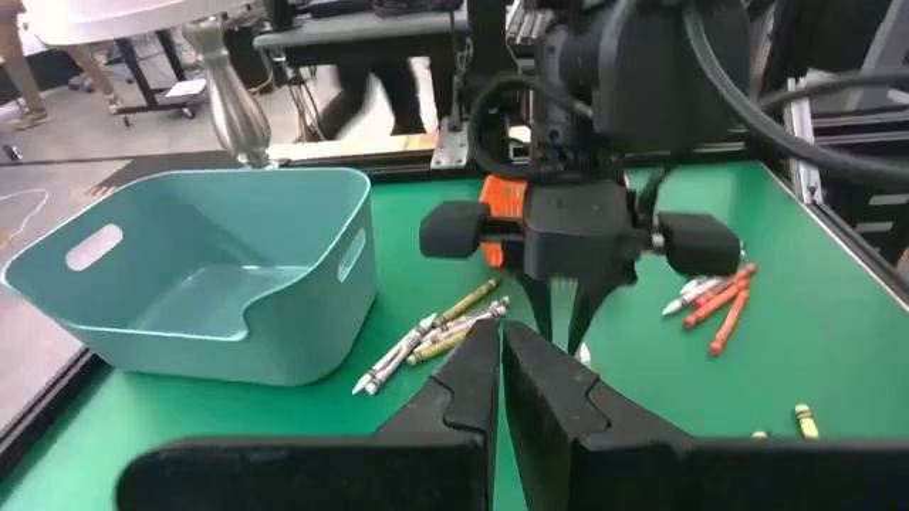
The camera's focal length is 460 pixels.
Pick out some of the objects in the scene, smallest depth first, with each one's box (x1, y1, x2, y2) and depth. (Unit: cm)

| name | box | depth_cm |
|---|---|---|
| yellow crayon | [794, 403, 820, 440] | 30.4 |
| orange crayon | [709, 287, 750, 356] | 37.3 |
| yellow crayon | [408, 331, 467, 366] | 39.3 |
| orange crayon | [683, 280, 750, 329] | 40.5 |
| yellow crayon | [436, 278, 501, 324] | 44.0 |
| silver metal vase | [183, 17, 271, 167] | 50.9 |
| teal plastic bin | [3, 167, 376, 386] | 51.2 |

